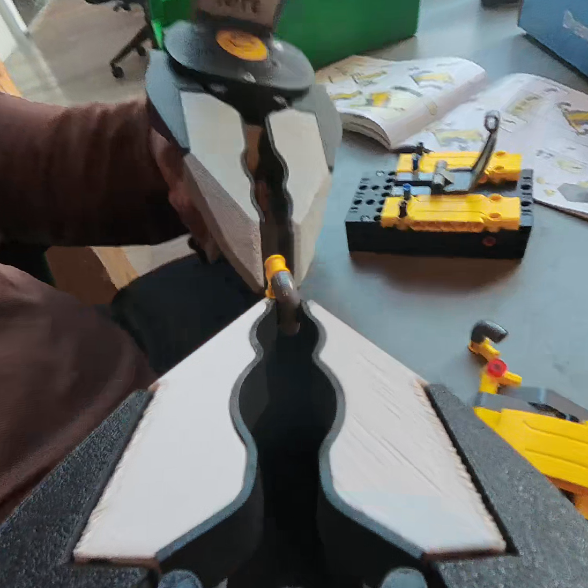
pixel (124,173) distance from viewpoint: 339 mm
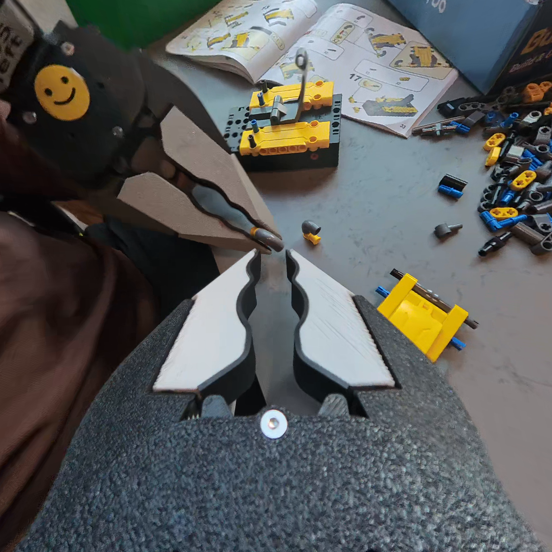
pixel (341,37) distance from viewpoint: 246 mm
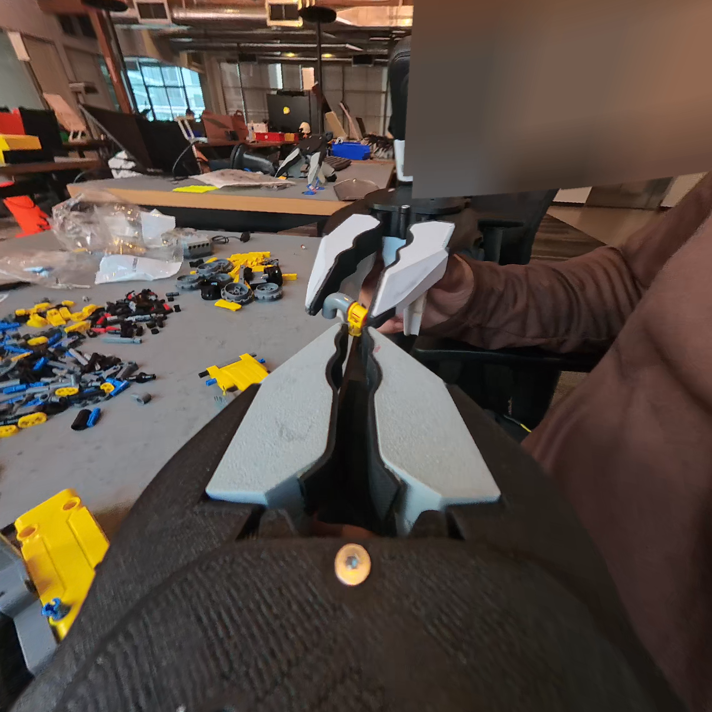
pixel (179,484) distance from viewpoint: 66 mm
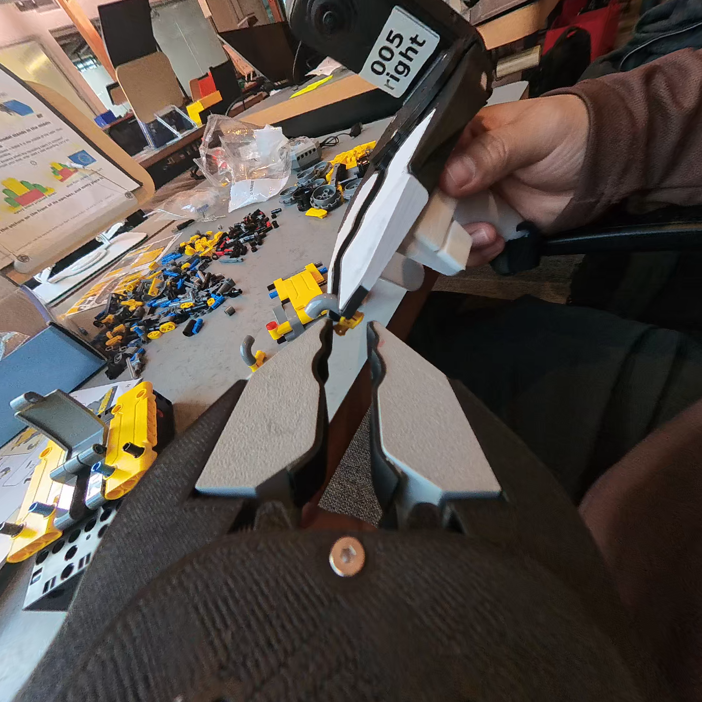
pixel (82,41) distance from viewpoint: 4744 mm
